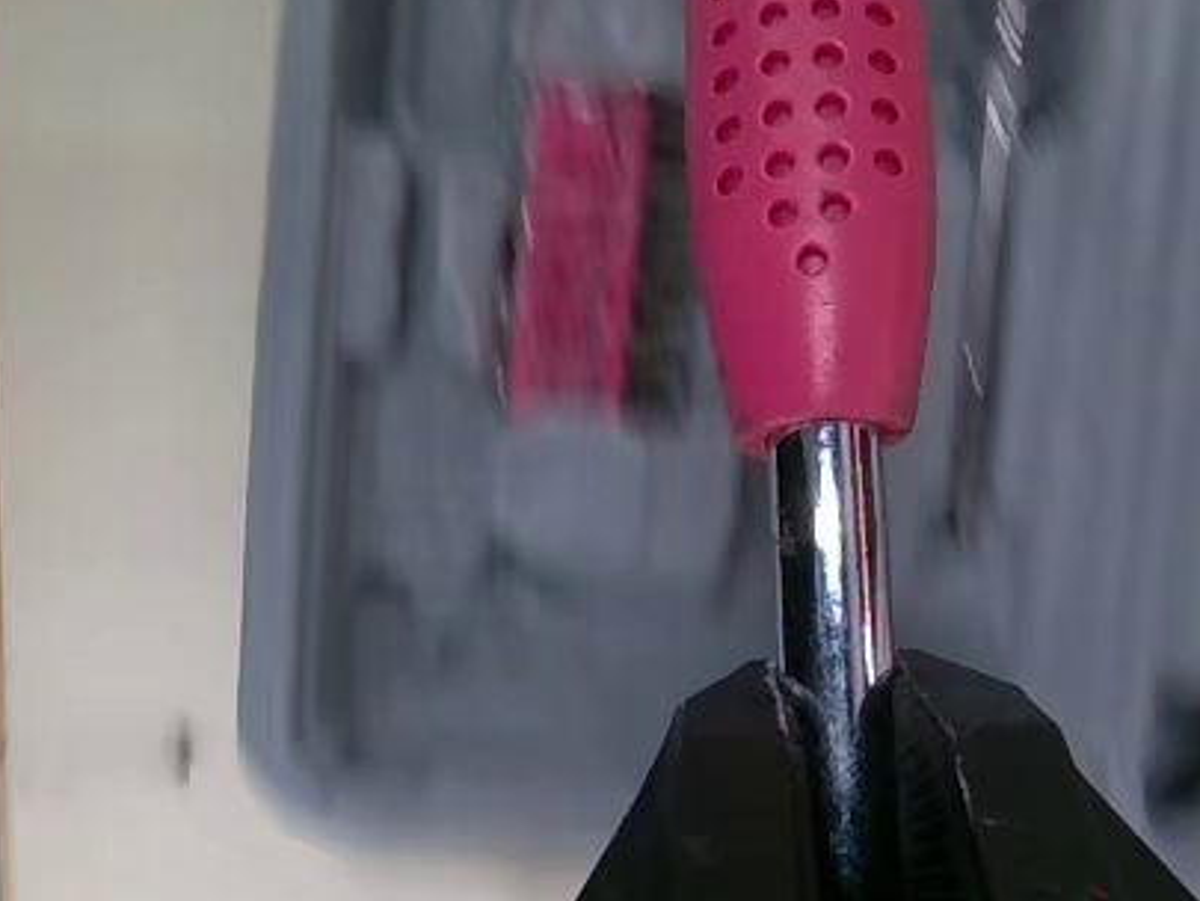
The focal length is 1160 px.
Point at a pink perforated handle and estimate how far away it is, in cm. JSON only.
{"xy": [810, 96], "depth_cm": 10.0}
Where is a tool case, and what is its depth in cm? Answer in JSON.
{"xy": [496, 585], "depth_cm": 16.3}
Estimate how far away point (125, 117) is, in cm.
17.0
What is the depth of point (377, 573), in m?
0.165
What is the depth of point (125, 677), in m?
0.176
